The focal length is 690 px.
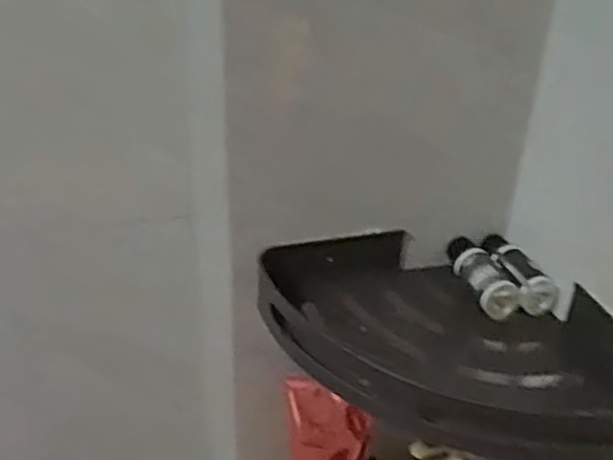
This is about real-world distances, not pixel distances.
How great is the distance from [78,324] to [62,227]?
0.427 ft

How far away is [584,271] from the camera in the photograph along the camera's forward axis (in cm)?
45.6

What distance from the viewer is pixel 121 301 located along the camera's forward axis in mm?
889

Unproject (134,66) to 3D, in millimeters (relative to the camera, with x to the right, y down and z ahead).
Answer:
(-190, -182, 769)

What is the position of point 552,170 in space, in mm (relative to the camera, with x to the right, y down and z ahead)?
(176, -43, 482)

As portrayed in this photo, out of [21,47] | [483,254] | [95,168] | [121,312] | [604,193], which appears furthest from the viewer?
[121,312]

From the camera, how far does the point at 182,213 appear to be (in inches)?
35.38

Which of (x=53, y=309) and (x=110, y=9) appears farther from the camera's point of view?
(x=53, y=309)

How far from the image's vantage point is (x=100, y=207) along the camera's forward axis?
2.733 feet

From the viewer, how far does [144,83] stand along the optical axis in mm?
794

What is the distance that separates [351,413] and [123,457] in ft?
1.69

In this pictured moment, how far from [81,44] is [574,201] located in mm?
504

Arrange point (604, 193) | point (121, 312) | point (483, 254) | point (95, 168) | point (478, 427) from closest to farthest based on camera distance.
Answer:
1. point (478, 427)
2. point (604, 193)
3. point (483, 254)
4. point (95, 168)
5. point (121, 312)

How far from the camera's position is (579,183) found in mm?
462

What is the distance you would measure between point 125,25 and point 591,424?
0.59m

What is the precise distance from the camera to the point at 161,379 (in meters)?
0.94

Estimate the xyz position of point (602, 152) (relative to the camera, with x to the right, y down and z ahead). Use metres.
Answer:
(0.197, -0.052, 0.445)

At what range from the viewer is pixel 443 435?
1.332ft

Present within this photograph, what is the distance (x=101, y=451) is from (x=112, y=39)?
0.52 m

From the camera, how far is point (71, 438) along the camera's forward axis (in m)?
0.89

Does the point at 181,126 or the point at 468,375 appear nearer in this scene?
the point at 468,375

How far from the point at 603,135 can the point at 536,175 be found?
0.06 m

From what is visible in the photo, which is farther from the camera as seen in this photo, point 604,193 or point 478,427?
point 604,193
